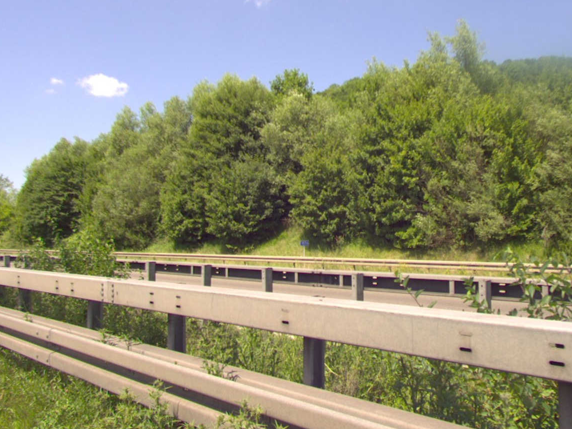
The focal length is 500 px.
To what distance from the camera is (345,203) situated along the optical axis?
3080 cm

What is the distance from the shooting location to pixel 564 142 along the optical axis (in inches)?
826

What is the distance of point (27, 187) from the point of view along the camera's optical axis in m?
74.1

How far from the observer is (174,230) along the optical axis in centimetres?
4098

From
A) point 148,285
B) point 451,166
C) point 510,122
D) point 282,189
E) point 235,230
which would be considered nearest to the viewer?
point 148,285

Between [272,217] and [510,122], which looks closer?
[510,122]

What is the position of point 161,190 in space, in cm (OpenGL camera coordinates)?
(-1075, 202, -4418)

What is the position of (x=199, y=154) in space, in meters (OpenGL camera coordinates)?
(-6.68, 4.51, -39.32)

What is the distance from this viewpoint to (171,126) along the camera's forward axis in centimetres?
4941

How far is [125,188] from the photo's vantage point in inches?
1815

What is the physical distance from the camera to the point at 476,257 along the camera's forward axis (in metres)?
23.3

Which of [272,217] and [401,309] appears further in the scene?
[272,217]

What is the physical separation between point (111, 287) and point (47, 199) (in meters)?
58.5

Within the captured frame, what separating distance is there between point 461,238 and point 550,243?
4.46 meters

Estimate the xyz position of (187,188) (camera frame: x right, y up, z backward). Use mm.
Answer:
(-7808, 1955, -40347)

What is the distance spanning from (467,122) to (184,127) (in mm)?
31235

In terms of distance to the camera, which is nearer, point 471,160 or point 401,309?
point 401,309

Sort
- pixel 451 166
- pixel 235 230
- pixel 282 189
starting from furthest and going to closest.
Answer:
1. pixel 282 189
2. pixel 235 230
3. pixel 451 166

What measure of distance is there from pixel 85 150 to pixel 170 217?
129ft

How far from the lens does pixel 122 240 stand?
47882 millimetres

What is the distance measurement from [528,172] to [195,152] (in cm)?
2604

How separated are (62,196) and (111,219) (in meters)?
16.9

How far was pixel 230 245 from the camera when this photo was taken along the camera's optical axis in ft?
120
